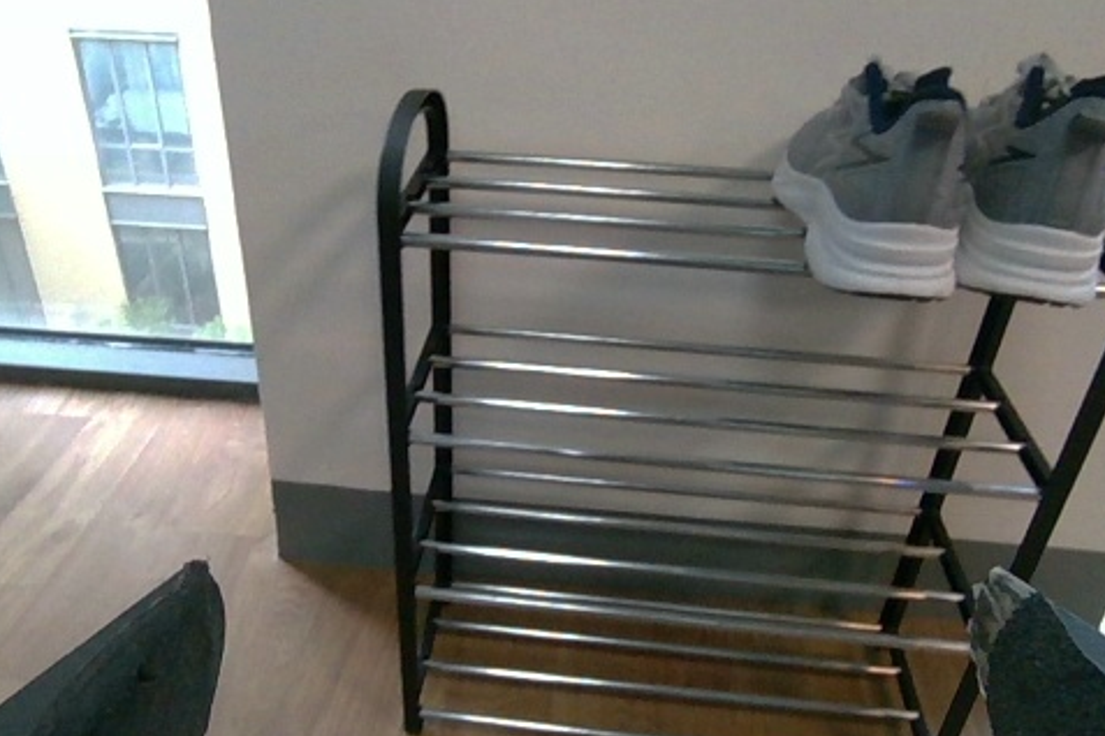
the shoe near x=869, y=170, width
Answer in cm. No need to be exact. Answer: 11 cm
